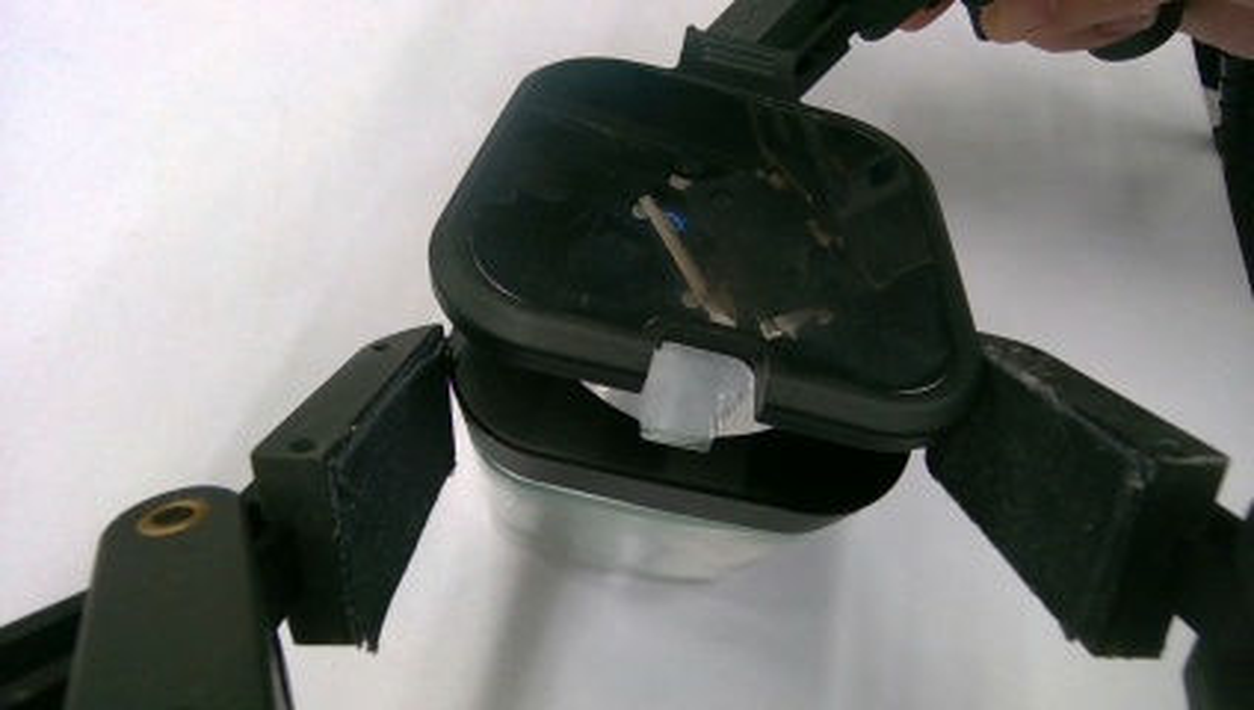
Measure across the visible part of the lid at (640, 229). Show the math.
True size ≈ 6.9 cm
Endpoints: (460, 187), (967, 306)
Size in pixels = √((967 - 460)² + (306 - 187)²) = 521 px
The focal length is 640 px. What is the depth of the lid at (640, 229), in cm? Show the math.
Depth = focal length · true size / size in pixels = 640 · 6.9 / 521 = 8.5 cm
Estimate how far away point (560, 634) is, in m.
0.156
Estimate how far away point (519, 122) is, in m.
0.092
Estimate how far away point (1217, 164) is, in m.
0.260
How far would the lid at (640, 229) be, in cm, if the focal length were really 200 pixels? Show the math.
Depth = focal length · true size / size in pixels = 200 · 6.9 / 521 = 2.6 cm
